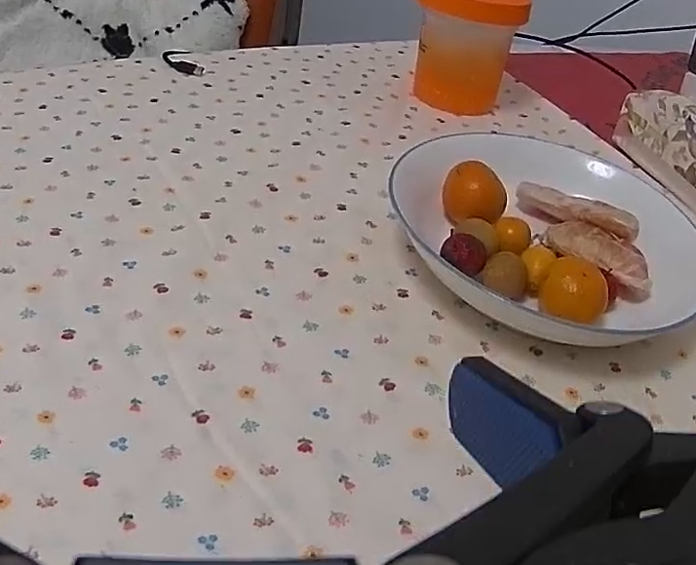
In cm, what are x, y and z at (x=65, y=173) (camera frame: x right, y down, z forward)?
(-17.8, -6.8, 43.3)

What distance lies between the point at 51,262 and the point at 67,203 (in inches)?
2.41

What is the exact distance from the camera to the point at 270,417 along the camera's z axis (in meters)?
0.308

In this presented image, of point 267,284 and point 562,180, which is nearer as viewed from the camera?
point 267,284

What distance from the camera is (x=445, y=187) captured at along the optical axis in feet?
1.430

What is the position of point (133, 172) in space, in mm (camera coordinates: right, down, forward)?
(-137, -70, 449)

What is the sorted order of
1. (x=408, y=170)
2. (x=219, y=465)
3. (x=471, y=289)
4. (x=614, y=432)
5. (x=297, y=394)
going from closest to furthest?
(x=614, y=432), (x=219, y=465), (x=297, y=394), (x=471, y=289), (x=408, y=170)

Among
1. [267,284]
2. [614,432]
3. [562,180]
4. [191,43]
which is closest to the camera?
[614,432]

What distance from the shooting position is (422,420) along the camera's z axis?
0.322 m

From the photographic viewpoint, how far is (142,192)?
43.1 centimetres

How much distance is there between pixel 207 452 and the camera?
0.287 meters

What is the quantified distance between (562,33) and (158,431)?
45.11 inches

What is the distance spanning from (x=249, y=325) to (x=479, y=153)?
0.698ft

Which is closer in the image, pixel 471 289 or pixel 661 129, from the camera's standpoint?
pixel 471 289

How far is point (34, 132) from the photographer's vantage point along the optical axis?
471 millimetres

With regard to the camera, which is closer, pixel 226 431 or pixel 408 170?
pixel 226 431

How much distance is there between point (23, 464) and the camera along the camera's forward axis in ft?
0.858

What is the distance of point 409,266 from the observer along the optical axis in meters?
0.416

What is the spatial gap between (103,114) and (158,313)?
0.232 meters

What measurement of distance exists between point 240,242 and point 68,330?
116 millimetres

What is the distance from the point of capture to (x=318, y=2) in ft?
6.144

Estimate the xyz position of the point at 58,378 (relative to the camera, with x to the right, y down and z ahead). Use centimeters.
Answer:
(-12.6, 4.5, 30.1)

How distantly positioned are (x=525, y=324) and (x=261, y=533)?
0.162m
